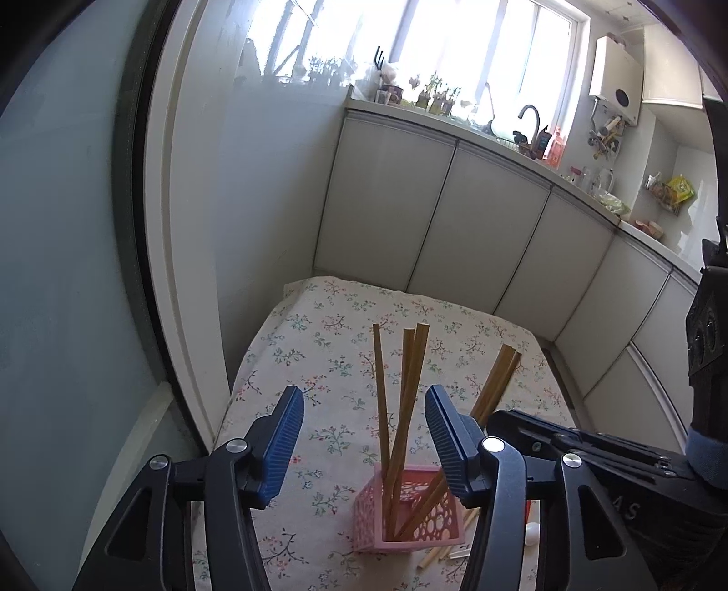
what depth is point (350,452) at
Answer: 313 millimetres.
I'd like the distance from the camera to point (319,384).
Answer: 390 millimetres from the camera.
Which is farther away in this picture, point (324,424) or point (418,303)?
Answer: Point (418,303), it's more distant.
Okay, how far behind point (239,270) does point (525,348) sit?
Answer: Point (525,348) is farther by 87 millimetres.
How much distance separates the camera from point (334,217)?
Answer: It's roughly 1011 millimetres from the lens.
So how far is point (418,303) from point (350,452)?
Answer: I'd say 390 millimetres.
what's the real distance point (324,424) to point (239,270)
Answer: About 347 millimetres.
